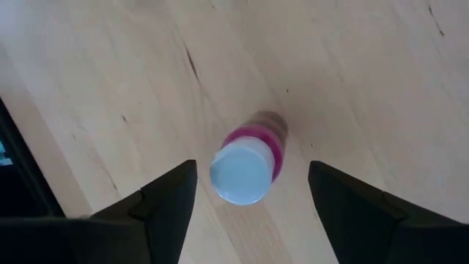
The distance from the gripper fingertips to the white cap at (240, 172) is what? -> ~0.011 meters.
